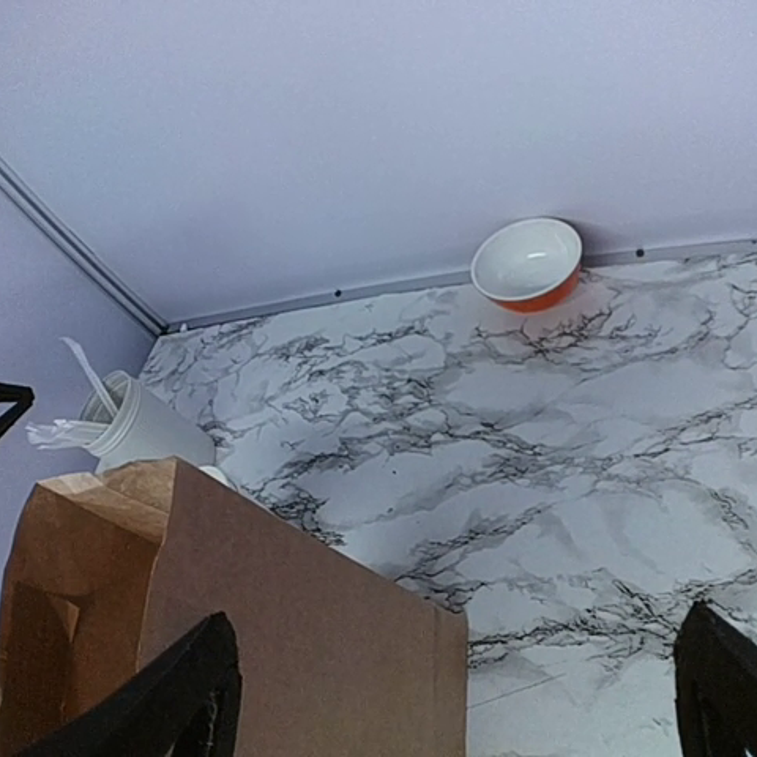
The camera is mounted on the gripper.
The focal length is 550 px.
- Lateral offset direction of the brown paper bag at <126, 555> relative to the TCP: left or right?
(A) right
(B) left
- B
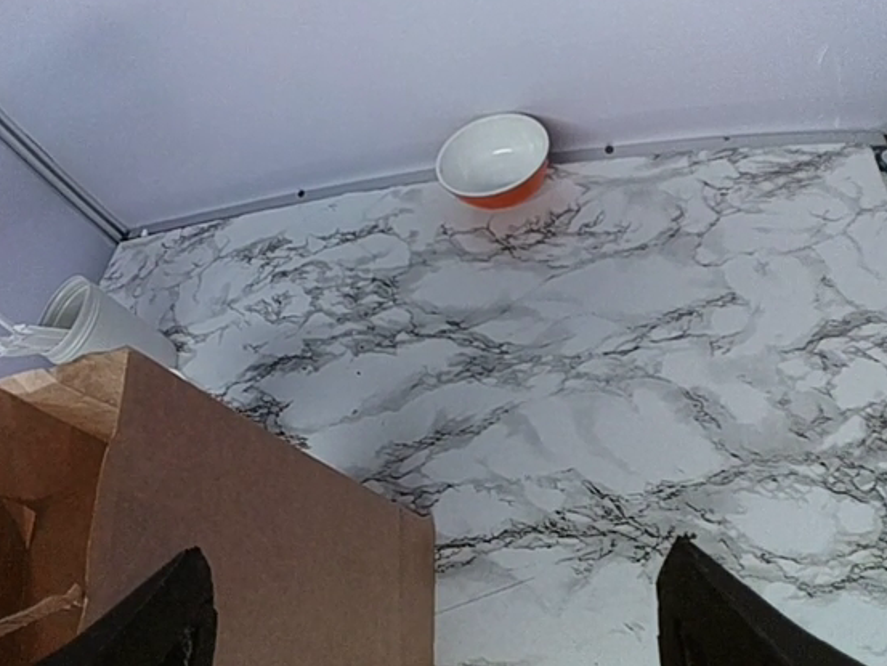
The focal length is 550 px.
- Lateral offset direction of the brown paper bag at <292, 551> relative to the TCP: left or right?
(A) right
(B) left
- B
